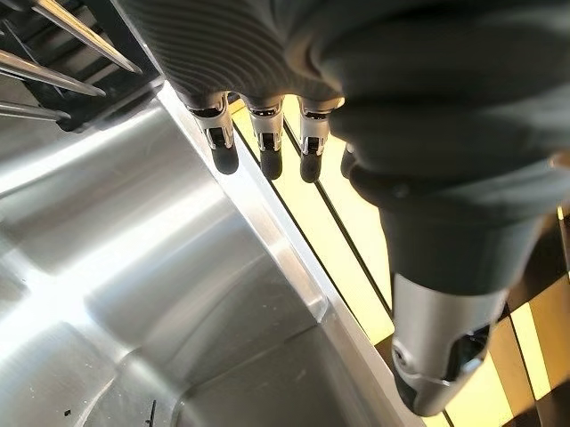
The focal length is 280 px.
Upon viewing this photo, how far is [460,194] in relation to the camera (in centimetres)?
5.1

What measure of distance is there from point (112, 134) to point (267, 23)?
230 mm

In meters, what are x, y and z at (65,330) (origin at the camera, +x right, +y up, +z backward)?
(-0.226, -0.101, -0.281)

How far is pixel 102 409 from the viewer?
10.99 inches

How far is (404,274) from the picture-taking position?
67 millimetres

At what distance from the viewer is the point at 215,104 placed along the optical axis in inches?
4.05

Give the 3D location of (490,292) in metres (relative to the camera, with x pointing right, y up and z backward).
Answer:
(0.043, -0.014, -0.061)

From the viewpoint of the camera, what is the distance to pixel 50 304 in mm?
278

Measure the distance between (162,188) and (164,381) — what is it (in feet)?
0.782

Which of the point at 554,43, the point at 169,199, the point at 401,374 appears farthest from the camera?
the point at 169,199

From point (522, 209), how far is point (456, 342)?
3.7 centimetres

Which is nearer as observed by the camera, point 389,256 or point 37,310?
point 389,256

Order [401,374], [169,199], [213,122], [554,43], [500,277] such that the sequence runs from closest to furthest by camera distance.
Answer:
[554,43]
[500,277]
[401,374]
[213,122]
[169,199]

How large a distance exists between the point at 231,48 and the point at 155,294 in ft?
0.935

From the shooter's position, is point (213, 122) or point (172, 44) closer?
point (172, 44)

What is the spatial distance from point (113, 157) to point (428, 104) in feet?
0.858

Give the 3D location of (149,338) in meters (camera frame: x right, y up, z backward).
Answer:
(-0.158, -0.122, -0.315)

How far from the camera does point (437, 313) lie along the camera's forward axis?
0.066 metres

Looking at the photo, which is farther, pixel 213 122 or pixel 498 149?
pixel 213 122

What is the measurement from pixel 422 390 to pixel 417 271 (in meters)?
0.042

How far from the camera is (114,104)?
0.679ft

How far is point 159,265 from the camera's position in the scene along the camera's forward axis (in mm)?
283

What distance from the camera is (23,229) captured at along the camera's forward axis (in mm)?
259
